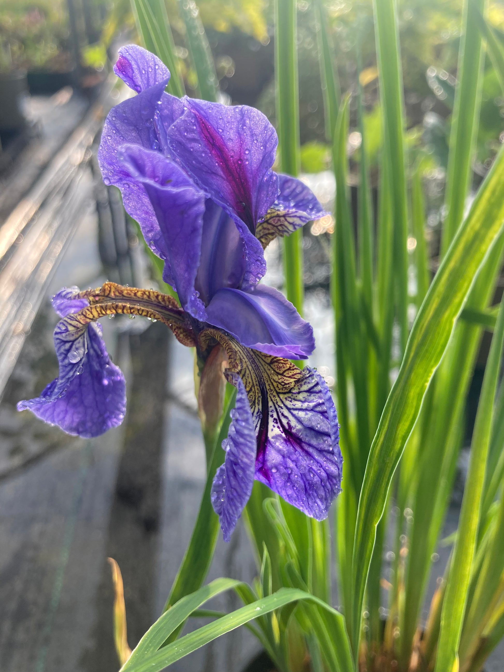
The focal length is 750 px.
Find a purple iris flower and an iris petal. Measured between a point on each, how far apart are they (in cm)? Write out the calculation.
Purple iris flower: pixel (213, 284), depth ≈ 16.5 cm
Iris petal: pixel (138, 131), depth ≈ 15.5 cm
Difference across the image ≈ 3.4 cm
Depth difference = 16.5 - 15.5 = 1.0 cm
Distance = √(difference across the image² + depth difference²) = √(3.4² + 1.0²) = 3.5 cm
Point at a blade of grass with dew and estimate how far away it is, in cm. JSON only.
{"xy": [348, 296], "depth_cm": 21.5}
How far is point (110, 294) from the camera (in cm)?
16.9
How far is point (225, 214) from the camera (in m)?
0.16
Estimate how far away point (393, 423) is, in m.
0.15
